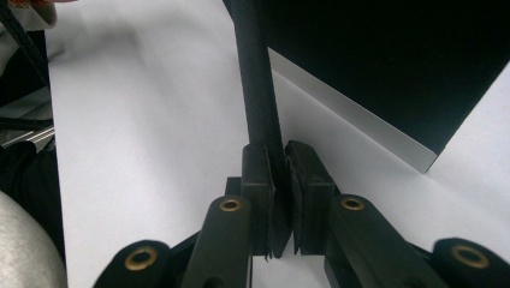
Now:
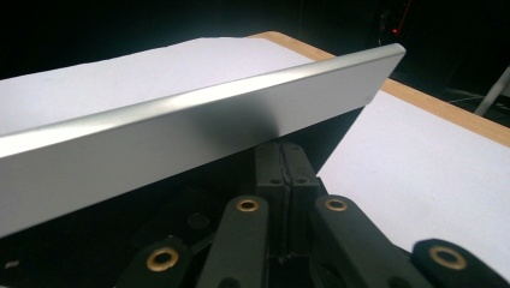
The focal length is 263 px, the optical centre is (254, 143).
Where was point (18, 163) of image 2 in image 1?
moved
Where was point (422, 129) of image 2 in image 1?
out of view
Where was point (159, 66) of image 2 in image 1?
out of view
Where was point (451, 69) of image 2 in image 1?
out of view
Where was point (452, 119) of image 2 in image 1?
out of view
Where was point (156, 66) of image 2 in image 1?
out of view
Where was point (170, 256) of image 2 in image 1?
on the gripper
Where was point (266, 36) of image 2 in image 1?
out of view
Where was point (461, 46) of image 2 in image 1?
out of view
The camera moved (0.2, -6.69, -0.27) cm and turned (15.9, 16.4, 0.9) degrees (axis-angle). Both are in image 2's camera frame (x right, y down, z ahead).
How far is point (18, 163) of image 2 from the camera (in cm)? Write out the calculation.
In image 1: it moved, so can't triangulate
Estimated depth ≈ 6.5 cm
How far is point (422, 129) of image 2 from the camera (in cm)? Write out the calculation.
In image 1: out of view, so can't triangulate
Estimated depth ≈ 32.2 cm
